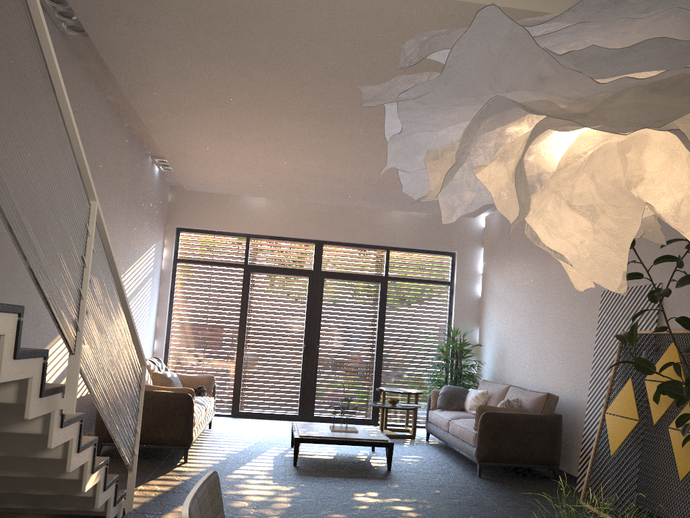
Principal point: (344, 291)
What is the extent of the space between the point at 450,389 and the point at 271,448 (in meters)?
2.61

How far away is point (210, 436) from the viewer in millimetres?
7491

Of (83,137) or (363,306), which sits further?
(363,306)

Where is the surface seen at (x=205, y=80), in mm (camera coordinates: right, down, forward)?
(-1178, -1786, 5049)

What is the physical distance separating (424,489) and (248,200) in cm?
564

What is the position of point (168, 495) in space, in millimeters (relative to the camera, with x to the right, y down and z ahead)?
(-1401, 1610, 4724)

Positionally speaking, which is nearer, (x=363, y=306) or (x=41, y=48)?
(x=41, y=48)

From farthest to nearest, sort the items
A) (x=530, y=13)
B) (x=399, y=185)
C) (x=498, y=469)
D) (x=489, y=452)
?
1. (x=399, y=185)
2. (x=498, y=469)
3. (x=489, y=452)
4. (x=530, y=13)

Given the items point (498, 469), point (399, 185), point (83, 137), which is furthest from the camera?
point (399, 185)

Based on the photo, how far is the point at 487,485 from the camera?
587cm

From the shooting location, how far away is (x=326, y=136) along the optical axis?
20.4 feet

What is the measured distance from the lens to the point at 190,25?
13.6 feet

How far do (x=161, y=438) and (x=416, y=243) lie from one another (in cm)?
540

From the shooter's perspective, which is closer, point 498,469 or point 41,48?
point 41,48

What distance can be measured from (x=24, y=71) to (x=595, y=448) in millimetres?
5296

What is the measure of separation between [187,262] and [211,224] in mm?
706

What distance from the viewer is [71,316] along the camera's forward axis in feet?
8.63

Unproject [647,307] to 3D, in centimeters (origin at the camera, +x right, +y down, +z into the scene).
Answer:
(270, 14, 531)

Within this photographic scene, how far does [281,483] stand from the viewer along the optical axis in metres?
5.36

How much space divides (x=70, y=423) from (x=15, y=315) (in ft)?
2.84

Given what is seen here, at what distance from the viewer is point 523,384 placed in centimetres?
787

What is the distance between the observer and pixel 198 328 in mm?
9452

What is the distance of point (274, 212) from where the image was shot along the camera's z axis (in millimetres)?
9545
